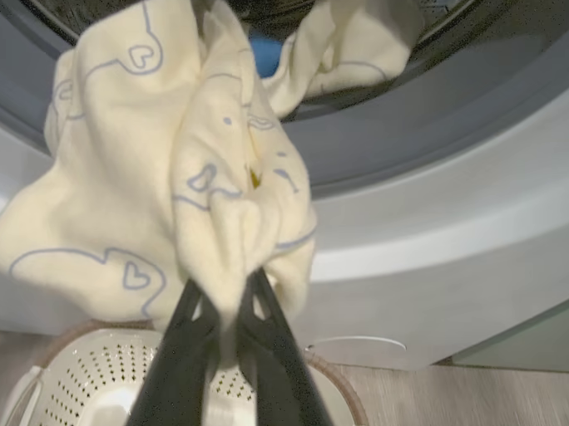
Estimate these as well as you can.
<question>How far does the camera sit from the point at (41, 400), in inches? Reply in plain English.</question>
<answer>The camera depth at the point at (41, 400) is 13 inches.</answer>
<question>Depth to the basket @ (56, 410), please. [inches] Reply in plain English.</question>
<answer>The distance between the lens and the basket @ (56, 410) is 14 inches.</answer>
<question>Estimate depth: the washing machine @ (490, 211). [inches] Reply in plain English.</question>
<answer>Relative to the camera, the washing machine @ (490, 211) sits at a depth of 10 inches.</answer>
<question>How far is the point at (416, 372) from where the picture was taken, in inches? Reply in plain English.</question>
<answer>The distance between the lens and the point at (416, 372) is 22 inches.</answer>
